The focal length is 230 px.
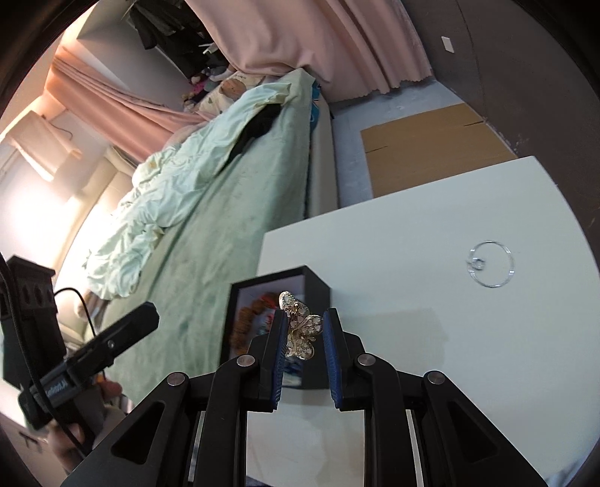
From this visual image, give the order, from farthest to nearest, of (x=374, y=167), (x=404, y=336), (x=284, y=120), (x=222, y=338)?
1. (x=374, y=167)
2. (x=284, y=120)
3. (x=222, y=338)
4. (x=404, y=336)

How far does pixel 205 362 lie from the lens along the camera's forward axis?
12.28 inches

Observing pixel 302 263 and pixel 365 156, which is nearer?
pixel 302 263

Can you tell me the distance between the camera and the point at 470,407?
0.047 m

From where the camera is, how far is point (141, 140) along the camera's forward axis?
1.558m

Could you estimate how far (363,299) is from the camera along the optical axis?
23.6cm

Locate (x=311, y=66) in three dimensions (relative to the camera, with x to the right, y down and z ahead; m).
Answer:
(0.047, -1.208, 1.082)

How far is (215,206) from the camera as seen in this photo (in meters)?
0.564

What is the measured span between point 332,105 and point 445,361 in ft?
5.652

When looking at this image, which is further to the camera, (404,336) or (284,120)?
(284,120)

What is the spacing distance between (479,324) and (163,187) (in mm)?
1103

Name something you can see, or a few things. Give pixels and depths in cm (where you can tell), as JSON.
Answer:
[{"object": "white table", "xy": [450, 356], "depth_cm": 16.0}, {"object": "thin silver hoop", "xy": [490, 263]}]

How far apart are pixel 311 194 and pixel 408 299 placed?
0.503 meters

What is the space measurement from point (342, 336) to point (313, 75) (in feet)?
5.225

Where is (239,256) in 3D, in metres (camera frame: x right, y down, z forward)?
(-0.113, -0.003, 0.396)

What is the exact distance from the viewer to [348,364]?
0.076 metres

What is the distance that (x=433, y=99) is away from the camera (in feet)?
3.206

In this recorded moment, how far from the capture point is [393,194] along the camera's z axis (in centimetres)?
27.9
